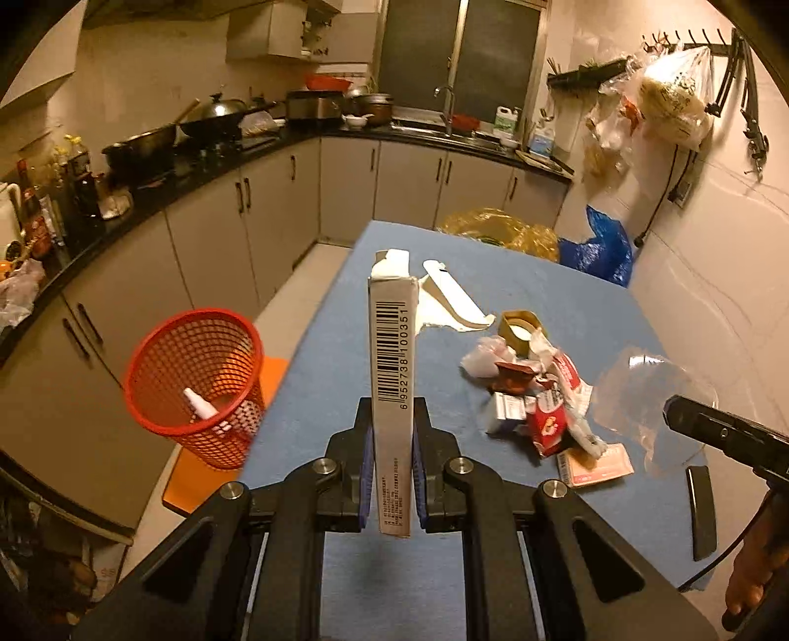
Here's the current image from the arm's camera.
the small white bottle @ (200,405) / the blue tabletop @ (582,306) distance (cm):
72.5
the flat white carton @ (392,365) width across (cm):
1.4
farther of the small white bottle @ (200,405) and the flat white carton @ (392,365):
small white bottle
